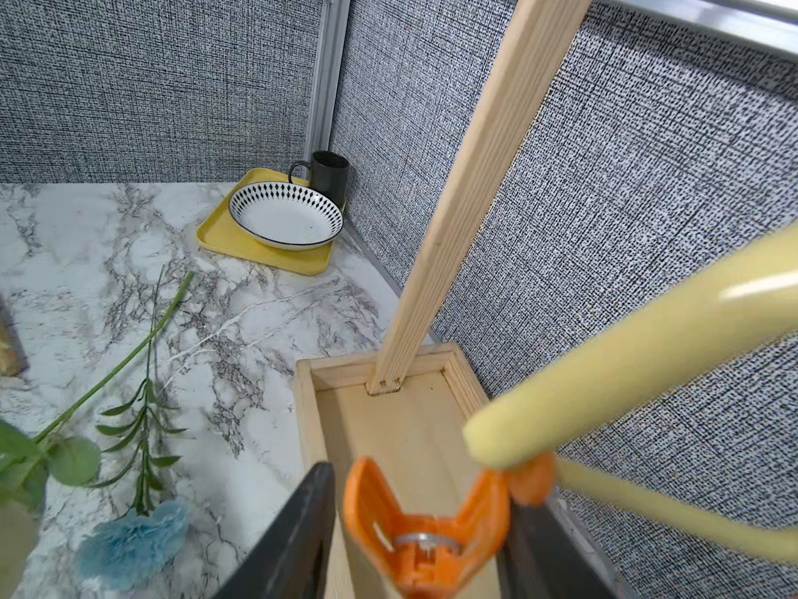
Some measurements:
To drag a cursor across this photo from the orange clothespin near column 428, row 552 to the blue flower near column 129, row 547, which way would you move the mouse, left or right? left
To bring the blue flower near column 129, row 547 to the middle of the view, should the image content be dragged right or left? right
